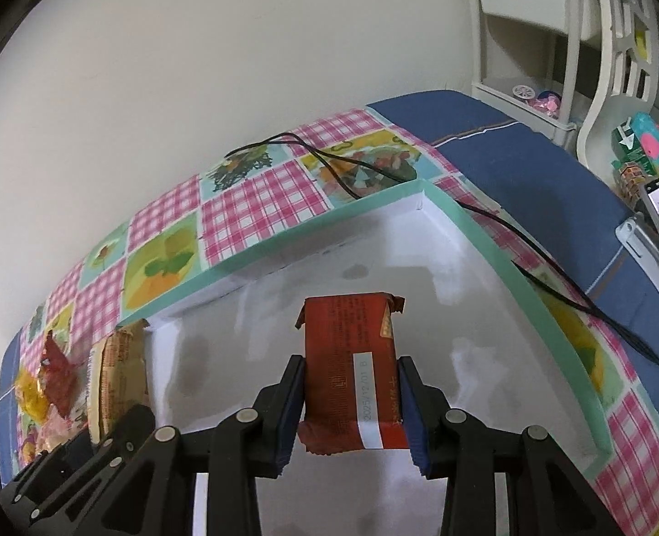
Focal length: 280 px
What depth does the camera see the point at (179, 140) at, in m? It's 0.329 m away.
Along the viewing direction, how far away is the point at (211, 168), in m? The point at (211, 168) sits about 0.353 m away.
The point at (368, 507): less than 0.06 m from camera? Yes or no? No.
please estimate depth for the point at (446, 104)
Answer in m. It's about 0.356 m away.
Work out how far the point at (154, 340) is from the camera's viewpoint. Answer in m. Looks like 0.208 m.
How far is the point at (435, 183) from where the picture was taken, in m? Roughly 0.245 m from the viewpoint.
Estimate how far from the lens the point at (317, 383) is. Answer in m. It's roughly 0.105 m from the lens.
